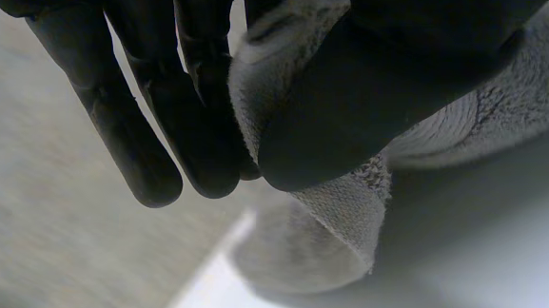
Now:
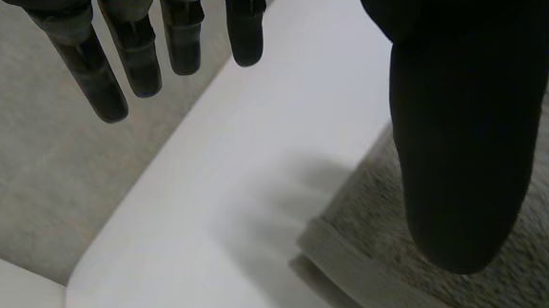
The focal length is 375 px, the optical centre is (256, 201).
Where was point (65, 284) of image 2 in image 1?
out of view
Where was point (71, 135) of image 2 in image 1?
[138, 235]
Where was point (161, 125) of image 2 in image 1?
[218, 227]
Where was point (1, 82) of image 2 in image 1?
[86, 189]
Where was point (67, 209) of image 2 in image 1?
[126, 303]
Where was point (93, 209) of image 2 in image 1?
[150, 305]
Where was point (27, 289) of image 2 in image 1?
out of view
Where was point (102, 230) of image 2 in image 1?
out of view
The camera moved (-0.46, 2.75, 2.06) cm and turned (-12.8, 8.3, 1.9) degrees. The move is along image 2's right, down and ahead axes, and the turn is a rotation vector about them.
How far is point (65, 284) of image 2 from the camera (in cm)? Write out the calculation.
Same point in image 1: out of view, so can't triangulate
Depth by eye ≈ 57.1 cm
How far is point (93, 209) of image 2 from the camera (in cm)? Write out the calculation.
Same point in image 1: (150, 305)
Lens distortion: small
With the camera's turn undone = (150, 305) rotated by (12.8, -8.3, -1.9) degrees = (96, 226)
Shift in y = 226 - 209 = 17 px
Pixels from centre = 226 - 201 = 25 px
Depth = (focal length * move down - pixels from centre * move ahead) / shift = (375 * 2.75 - 25 * 2.06) / 17 = (1031.25 - 51.5) / 17 = 979.75 / 17 = 57.6 cm
